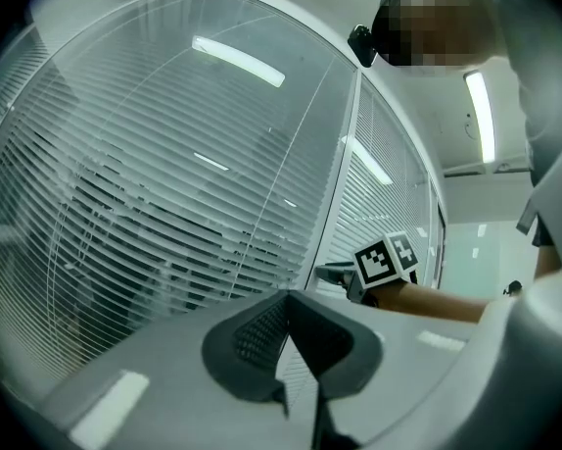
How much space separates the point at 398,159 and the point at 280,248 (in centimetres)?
89.9

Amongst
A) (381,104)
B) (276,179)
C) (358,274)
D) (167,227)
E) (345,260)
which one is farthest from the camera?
(381,104)

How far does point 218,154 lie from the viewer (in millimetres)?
286

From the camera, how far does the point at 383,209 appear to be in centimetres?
56.2

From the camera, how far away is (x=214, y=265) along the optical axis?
11.04 inches

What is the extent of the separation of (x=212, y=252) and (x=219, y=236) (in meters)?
0.034

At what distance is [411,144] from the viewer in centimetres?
87.5

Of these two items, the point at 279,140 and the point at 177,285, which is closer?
the point at 177,285

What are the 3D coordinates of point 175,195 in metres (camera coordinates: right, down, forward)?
(-0.202, -0.055, 0.250)

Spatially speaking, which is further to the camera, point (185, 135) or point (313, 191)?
point (313, 191)

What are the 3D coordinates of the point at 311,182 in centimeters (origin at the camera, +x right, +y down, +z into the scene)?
(8.4, -11.6, 38.8)

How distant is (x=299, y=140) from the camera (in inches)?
14.76

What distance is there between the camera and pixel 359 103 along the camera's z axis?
1.825ft

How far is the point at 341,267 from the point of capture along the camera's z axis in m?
0.269

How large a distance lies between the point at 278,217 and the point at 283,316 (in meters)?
0.261

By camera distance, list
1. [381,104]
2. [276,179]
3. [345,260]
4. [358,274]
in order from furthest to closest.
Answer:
[381,104] → [345,260] → [276,179] → [358,274]

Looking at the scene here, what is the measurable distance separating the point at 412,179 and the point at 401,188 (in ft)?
0.905

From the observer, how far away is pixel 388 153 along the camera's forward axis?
0.630 meters

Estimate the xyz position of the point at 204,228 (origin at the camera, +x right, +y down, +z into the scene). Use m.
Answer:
(-0.150, 0.008, 0.273)

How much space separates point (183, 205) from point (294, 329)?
278mm

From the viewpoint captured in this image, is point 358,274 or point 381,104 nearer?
point 358,274

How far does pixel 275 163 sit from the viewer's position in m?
0.344

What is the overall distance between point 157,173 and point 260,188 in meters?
0.217
